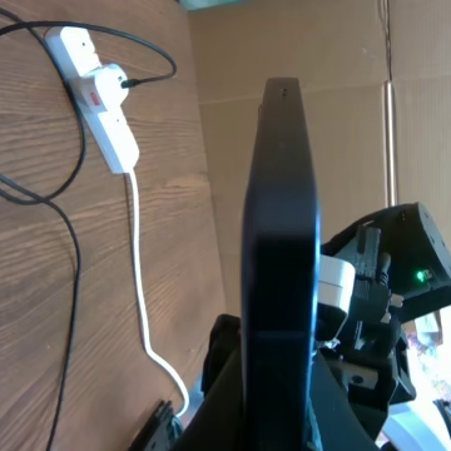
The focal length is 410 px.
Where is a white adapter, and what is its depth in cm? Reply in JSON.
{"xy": [95, 79], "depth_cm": 50.1}
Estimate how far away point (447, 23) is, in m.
0.837
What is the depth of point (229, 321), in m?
0.232
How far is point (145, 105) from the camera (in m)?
0.719
